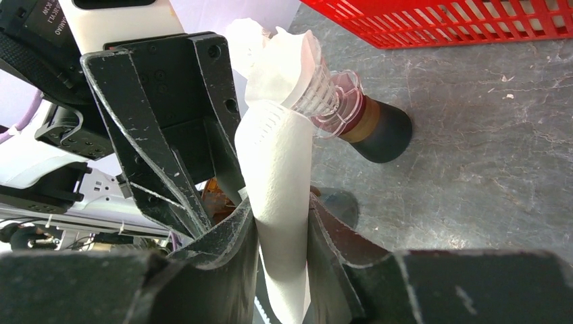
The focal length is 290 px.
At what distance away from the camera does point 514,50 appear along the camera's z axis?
0.351m

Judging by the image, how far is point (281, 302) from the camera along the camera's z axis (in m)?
0.142

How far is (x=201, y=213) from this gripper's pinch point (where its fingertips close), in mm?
43

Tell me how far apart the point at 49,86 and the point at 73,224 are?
0.731m

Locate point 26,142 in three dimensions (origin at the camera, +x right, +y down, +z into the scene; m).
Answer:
(-0.277, -0.021, 0.308)

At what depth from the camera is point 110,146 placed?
0.274m

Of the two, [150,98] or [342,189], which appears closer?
[150,98]

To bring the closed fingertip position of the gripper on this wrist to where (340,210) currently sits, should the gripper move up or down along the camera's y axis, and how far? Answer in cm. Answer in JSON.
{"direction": "down", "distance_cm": 5.7}

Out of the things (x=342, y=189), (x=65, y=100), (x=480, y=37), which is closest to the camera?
(x=65, y=100)

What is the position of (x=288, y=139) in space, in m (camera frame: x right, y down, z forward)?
(0.001, -0.007, 0.091)

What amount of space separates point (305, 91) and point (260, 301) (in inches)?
17.39

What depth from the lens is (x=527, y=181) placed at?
305mm

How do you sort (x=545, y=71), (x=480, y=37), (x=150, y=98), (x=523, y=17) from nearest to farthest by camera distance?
(x=150, y=98) < (x=523, y=17) < (x=545, y=71) < (x=480, y=37)

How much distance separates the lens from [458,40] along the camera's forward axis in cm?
38.6

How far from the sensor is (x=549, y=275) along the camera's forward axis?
0.032 metres

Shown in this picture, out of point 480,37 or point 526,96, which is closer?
point 526,96

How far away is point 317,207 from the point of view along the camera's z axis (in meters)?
0.115

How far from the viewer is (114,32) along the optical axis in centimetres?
15.8

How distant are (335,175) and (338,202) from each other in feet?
0.206

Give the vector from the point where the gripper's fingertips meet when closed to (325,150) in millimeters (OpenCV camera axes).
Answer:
(78, -40, 404)

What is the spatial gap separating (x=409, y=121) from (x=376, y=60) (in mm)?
158

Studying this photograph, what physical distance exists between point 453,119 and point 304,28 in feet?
1.604

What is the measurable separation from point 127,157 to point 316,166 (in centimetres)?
41.6

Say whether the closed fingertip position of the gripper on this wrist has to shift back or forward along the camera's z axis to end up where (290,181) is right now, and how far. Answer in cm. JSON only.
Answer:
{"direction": "back", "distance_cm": 5.0}

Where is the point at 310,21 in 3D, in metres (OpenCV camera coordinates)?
(0.063, -0.355, 0.728)

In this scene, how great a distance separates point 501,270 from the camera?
33 millimetres

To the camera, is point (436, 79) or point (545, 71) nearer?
point (545, 71)
